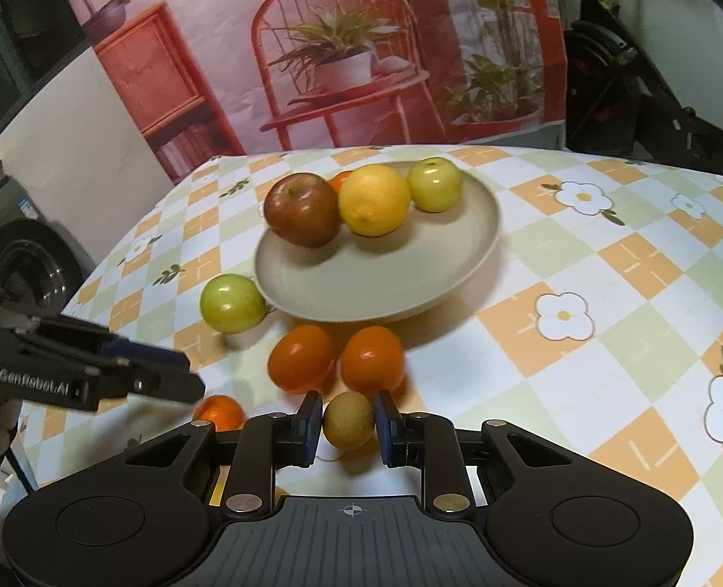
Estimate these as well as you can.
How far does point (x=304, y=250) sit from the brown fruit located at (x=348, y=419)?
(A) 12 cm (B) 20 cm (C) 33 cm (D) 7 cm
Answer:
(B)
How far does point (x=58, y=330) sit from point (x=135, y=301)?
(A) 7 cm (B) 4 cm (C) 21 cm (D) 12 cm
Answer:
(C)
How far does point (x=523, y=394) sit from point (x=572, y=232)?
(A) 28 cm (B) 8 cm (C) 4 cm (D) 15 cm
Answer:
(D)
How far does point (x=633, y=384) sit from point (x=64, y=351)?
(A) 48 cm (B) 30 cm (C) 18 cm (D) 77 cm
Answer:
(B)
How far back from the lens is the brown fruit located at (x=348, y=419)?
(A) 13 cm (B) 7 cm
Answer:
(A)
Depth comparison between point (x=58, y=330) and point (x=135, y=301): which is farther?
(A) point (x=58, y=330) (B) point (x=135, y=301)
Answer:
(B)
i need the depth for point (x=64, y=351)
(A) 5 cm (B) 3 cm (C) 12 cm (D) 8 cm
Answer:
(C)
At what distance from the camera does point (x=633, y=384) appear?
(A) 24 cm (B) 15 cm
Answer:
(B)
